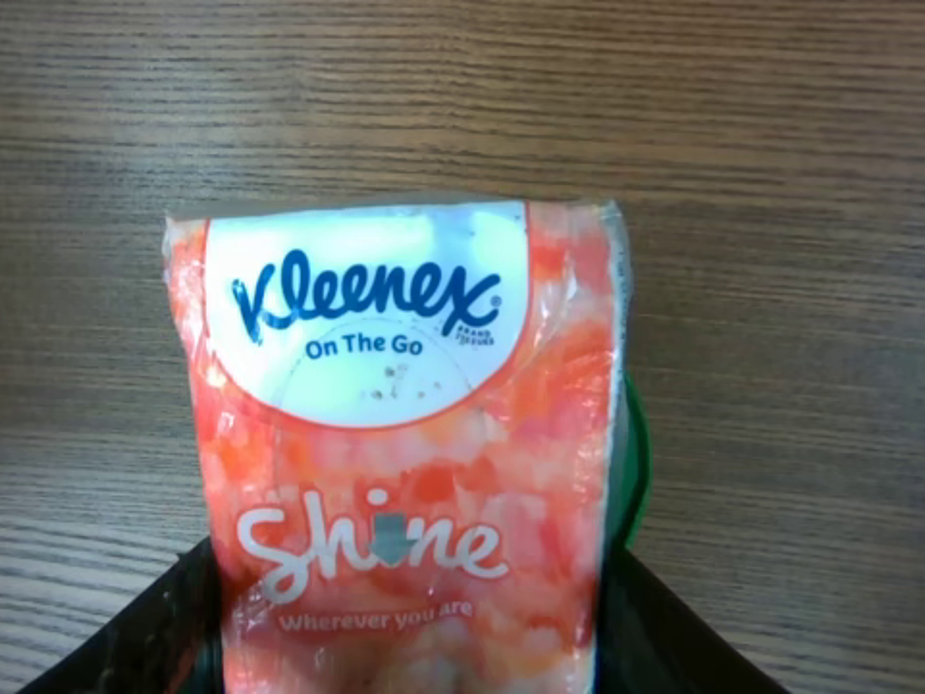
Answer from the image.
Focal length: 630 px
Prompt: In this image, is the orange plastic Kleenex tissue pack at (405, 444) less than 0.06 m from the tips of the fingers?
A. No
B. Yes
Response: B

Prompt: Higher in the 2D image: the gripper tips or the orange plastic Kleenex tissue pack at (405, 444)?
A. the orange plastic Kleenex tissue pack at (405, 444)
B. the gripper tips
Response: A

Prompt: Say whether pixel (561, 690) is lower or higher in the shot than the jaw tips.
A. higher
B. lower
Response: B

